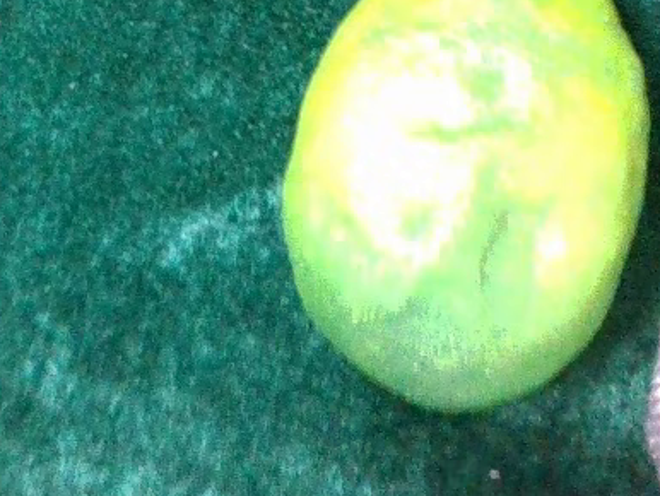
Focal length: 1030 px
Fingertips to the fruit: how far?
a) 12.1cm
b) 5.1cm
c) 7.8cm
b) 5.1cm
